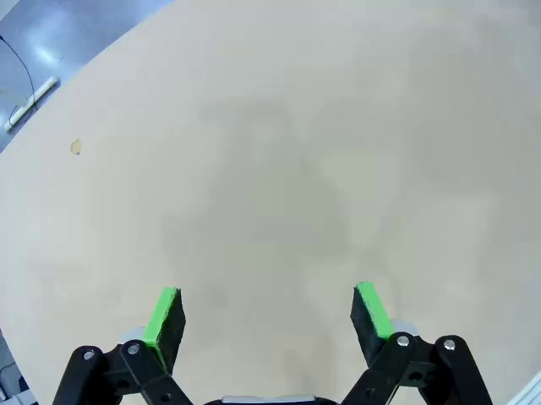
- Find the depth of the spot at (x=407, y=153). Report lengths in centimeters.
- roughly 24.5 cm
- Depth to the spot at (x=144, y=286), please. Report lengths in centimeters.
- roughly 25.7 cm
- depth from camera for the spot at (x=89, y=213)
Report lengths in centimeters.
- roughly 27.2 cm
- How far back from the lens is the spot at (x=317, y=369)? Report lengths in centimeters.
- roughly 23.2 cm
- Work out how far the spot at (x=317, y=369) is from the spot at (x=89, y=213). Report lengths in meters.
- roughly 0.260 m
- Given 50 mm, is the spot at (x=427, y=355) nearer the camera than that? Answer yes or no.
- no
